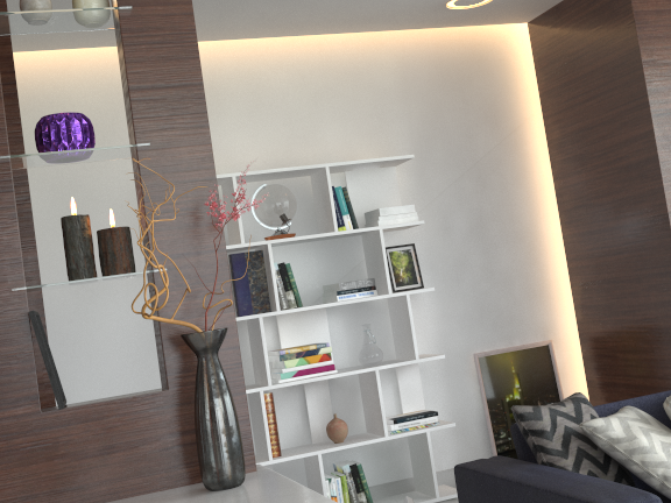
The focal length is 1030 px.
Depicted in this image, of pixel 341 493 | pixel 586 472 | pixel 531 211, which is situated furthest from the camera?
pixel 531 211

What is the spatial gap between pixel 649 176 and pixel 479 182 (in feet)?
3.78

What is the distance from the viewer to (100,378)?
522cm

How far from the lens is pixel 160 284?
2.39 m

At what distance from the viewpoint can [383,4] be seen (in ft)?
16.9

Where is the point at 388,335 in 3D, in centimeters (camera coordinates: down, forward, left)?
(46, 567, -29)

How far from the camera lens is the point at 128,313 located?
5284 millimetres

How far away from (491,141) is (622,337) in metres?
1.36

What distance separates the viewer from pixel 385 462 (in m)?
5.61

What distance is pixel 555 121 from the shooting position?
580 cm

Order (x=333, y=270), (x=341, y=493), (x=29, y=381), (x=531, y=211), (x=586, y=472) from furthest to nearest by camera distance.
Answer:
1. (x=531, y=211)
2. (x=333, y=270)
3. (x=341, y=493)
4. (x=586, y=472)
5. (x=29, y=381)

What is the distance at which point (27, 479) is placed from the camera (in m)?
2.28

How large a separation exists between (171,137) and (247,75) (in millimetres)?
3214

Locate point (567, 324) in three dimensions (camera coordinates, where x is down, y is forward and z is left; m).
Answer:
(0.43, 6.00, -1.36)

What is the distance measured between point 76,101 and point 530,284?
272 centimetres

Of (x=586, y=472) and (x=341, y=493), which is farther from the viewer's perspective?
(x=341, y=493)

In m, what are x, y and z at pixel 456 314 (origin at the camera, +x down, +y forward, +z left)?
(0.36, 5.80, -0.68)

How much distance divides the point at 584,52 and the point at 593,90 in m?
0.21

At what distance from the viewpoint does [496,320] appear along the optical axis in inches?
231

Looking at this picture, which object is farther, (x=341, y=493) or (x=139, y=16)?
(x=341, y=493)

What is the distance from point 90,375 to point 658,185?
2.95 m

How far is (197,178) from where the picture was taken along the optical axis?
2.44 metres

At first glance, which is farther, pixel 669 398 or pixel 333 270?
pixel 333 270
